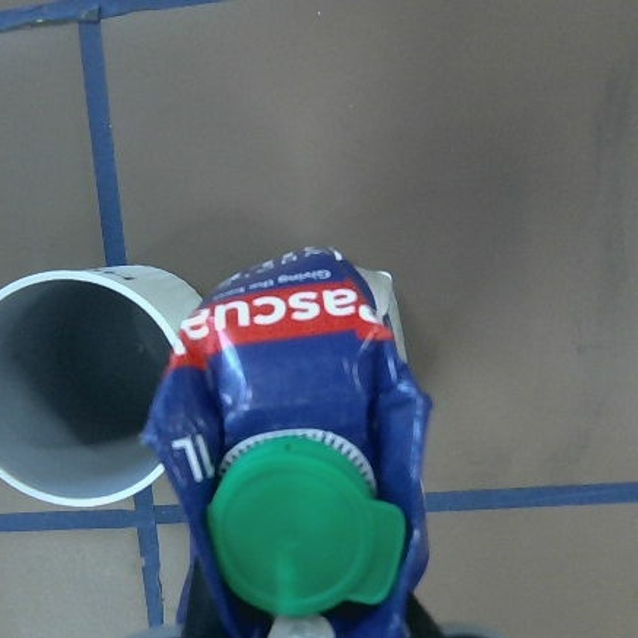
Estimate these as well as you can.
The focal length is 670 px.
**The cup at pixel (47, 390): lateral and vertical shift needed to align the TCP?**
Left 9.8cm, then up 2.9cm

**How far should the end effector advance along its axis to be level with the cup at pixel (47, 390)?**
13.8cm

